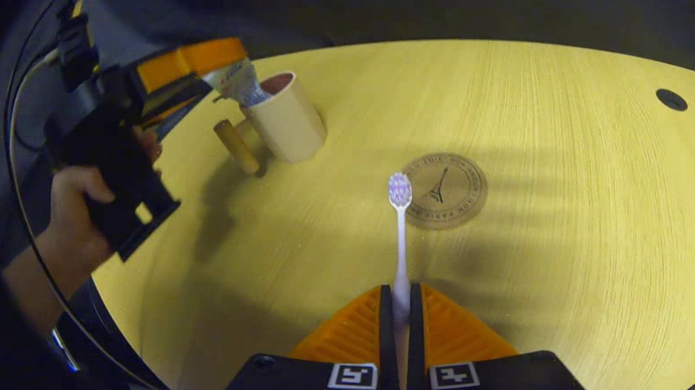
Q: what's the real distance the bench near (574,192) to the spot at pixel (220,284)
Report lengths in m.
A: 0.372 meters.
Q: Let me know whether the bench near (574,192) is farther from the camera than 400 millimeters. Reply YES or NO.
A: NO.
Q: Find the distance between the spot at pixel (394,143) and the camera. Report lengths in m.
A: 0.315 meters.
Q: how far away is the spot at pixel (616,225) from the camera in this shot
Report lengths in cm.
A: 16.2 centimeters.
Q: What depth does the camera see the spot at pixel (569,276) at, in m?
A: 0.163 meters.
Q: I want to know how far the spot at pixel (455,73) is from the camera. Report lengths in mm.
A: 362 millimeters.
